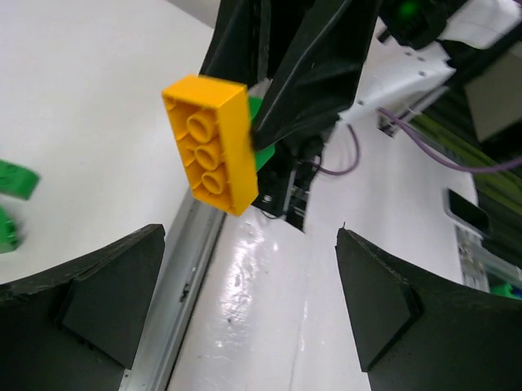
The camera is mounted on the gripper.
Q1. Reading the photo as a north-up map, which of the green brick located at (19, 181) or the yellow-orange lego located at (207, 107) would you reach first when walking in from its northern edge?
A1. the yellow-orange lego

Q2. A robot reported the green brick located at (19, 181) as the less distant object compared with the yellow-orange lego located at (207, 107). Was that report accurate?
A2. no

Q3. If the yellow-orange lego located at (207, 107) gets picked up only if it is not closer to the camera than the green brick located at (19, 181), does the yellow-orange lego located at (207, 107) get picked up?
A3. no

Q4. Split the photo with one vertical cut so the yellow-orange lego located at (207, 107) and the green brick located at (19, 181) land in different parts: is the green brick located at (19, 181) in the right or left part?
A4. left

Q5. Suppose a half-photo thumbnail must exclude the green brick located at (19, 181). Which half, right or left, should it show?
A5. right

